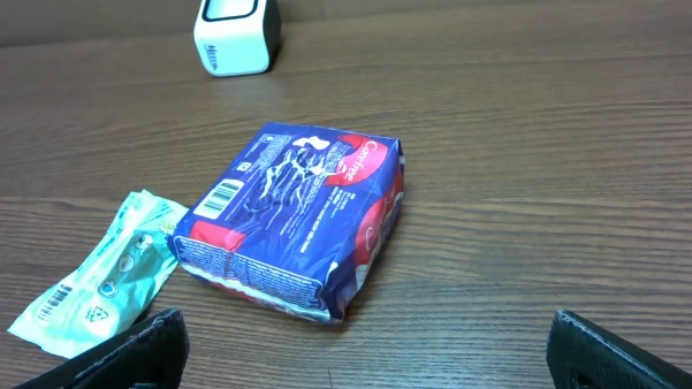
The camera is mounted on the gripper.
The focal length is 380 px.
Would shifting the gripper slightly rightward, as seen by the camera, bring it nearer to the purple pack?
no
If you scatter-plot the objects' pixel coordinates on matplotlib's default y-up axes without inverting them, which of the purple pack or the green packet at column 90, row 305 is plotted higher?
the green packet
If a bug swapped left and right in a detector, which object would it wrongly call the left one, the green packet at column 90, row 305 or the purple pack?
the purple pack
